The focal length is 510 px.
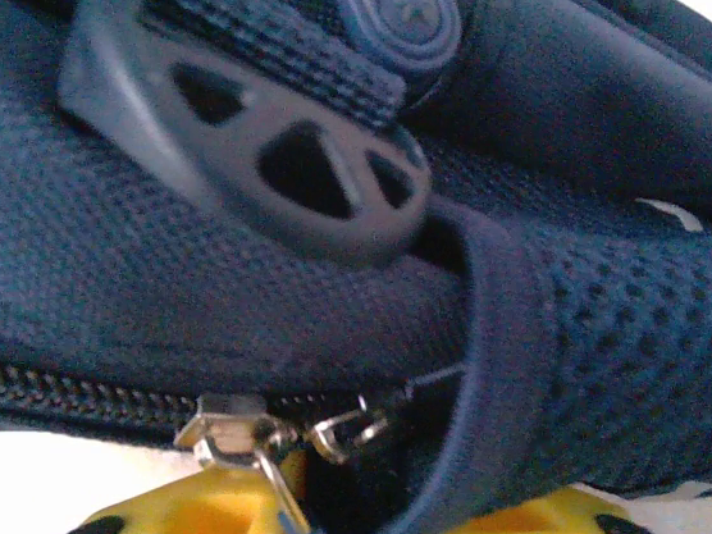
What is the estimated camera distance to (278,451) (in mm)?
65

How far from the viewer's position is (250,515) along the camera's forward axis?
0.069 meters

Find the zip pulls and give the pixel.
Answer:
(232, 429)

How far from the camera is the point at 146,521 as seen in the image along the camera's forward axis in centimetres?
6.3

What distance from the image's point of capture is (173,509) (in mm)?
66

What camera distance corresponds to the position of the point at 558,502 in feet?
0.218

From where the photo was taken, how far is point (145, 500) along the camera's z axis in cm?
6.8

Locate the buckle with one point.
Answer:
(281,167)
